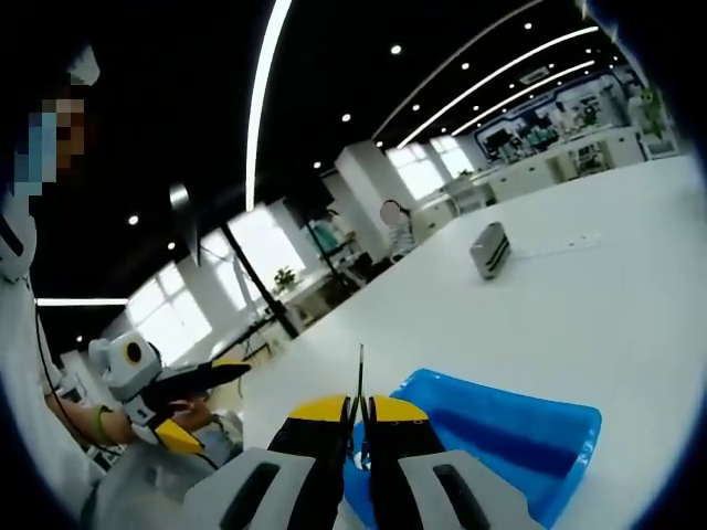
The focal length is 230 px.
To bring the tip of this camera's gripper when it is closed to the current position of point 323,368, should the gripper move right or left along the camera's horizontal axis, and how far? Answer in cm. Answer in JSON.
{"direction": "left", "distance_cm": 6.9}

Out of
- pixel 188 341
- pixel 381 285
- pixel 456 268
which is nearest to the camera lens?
pixel 456 268

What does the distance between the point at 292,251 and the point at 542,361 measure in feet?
14.619

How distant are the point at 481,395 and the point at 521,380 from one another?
74 mm

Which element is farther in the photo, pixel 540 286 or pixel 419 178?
pixel 419 178

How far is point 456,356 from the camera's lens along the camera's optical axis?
0.259 metres

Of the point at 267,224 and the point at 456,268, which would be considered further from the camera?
the point at 267,224

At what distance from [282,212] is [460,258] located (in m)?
4.347

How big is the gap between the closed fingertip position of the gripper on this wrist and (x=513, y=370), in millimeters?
165

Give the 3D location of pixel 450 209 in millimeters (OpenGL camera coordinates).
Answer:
(1273, 994, -2883)

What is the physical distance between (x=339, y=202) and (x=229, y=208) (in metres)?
2.213

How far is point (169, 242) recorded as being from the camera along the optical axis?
3.018 metres

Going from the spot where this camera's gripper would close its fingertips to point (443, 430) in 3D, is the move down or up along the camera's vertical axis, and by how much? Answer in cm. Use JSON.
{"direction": "down", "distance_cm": 7.1}

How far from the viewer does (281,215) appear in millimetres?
4303

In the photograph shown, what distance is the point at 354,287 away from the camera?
8.299 ft

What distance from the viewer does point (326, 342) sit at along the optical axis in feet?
1.809

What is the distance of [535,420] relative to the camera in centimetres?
9.5

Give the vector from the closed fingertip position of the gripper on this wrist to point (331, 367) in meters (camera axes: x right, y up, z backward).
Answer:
(-0.050, -0.098, -0.293)

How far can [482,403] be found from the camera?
5.34 inches

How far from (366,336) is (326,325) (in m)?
0.252

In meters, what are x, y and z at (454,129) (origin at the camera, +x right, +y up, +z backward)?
(2.539, 3.952, -4.703)

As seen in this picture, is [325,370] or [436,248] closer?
[325,370]

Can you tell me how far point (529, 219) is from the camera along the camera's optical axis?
48.6cm

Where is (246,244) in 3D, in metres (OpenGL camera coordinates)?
(-2.048, 0.709, -4.002)

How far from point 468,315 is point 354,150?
13.675 feet

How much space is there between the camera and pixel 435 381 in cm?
17.6

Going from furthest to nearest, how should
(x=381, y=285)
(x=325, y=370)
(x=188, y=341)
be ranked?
(x=188, y=341) → (x=381, y=285) → (x=325, y=370)
